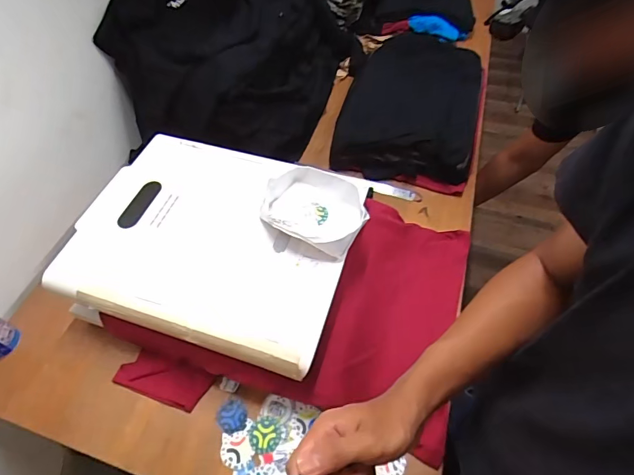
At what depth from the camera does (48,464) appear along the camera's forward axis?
109.8 cm

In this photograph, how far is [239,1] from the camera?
92.8 centimetres

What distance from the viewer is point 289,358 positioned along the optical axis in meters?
0.647

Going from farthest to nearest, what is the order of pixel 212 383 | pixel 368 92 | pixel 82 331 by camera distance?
pixel 368 92 → pixel 82 331 → pixel 212 383

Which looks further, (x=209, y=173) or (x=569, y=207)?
(x=209, y=173)

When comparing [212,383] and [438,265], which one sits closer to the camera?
[212,383]

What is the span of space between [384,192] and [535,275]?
2.002 ft

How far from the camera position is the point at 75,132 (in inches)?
38.85

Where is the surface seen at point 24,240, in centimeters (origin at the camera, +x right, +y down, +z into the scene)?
(-68.0, 0.5, 95.1)

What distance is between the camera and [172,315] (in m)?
0.684

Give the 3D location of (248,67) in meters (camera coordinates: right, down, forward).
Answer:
(-0.176, -0.441, 1.037)

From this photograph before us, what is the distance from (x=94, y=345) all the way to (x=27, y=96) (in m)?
0.569

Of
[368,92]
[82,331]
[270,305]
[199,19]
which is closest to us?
[270,305]

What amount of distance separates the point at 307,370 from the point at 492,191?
82.2 centimetres

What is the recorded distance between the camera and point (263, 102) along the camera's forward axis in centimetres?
96.0

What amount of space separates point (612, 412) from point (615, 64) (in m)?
0.768

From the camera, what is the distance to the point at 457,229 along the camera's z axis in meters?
0.990

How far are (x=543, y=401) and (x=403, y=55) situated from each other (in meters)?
1.204

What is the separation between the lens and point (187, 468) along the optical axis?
0.708 metres

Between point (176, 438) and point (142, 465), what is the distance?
62mm

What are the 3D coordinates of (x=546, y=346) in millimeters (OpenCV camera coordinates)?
(206, 97, 380)

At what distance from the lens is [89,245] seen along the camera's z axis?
29.86 inches

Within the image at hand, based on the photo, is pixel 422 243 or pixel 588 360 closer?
pixel 588 360
